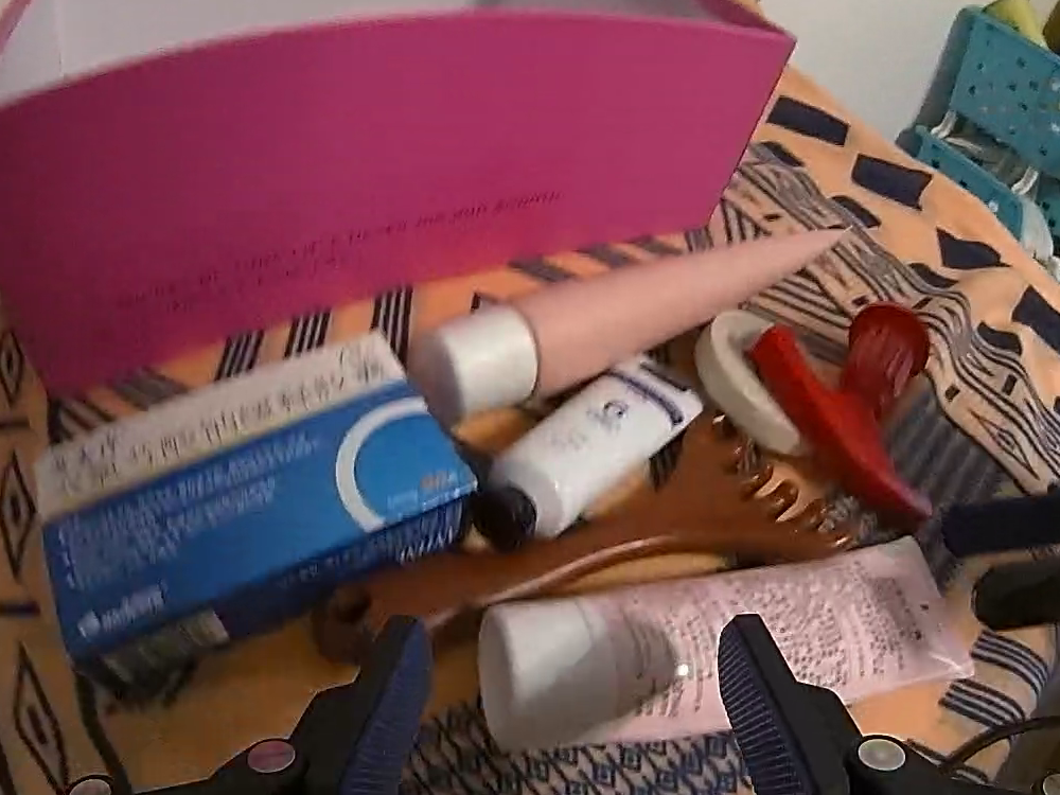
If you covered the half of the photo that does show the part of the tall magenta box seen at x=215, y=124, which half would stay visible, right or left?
right
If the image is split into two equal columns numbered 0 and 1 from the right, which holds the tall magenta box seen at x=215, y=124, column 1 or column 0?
column 1
